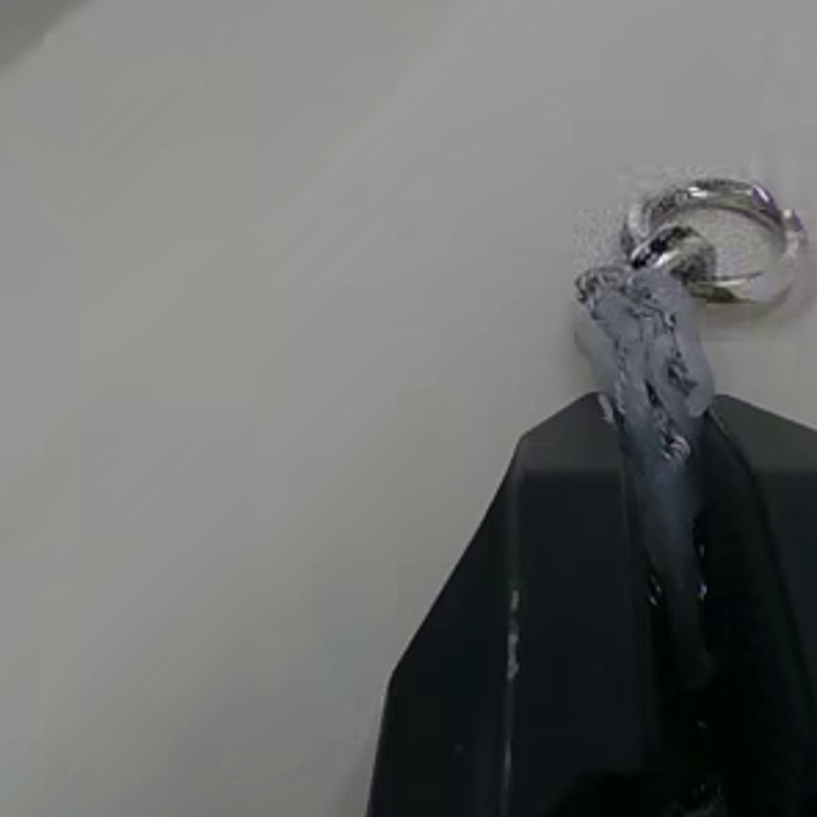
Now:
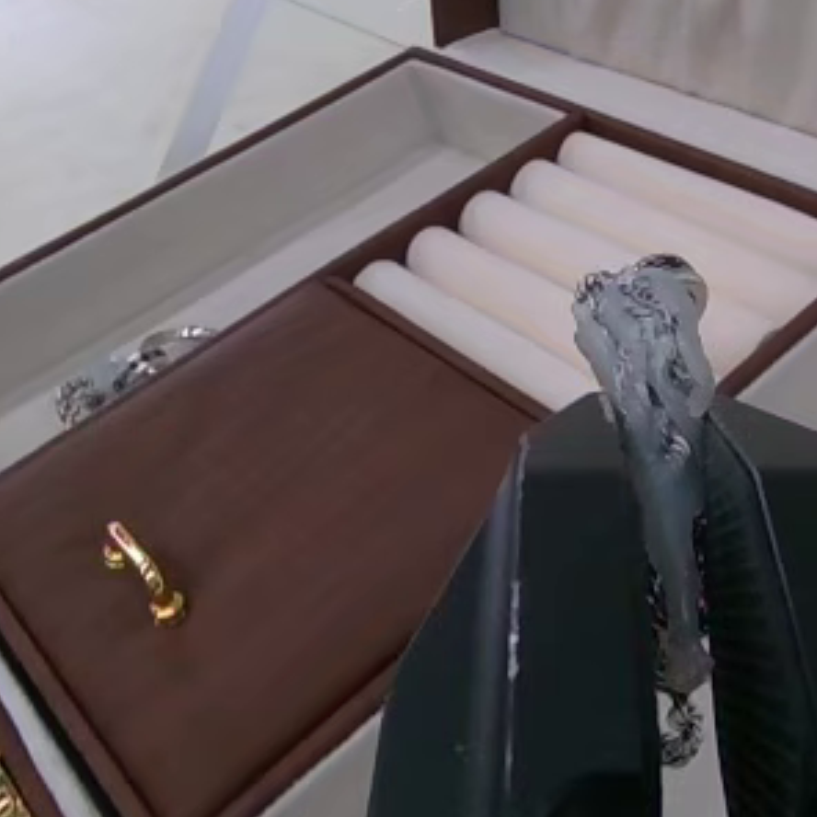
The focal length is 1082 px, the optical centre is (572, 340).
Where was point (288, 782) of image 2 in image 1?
out of view
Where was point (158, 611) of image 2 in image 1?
out of view
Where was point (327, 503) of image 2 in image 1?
out of view
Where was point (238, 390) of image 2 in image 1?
out of view
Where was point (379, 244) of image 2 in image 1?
out of view
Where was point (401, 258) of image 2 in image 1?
out of view
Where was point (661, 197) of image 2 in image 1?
out of view
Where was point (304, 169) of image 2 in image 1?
out of view
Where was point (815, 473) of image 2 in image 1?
on the gripper
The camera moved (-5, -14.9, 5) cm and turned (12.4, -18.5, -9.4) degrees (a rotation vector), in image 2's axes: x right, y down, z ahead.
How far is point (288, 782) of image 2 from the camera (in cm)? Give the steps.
Same point in image 1: out of view, so can't triangulate
Depth ~ 13.3 cm
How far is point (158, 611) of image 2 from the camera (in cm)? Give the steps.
Same point in image 1: out of view, so can't triangulate
Depth ~ 15.4 cm
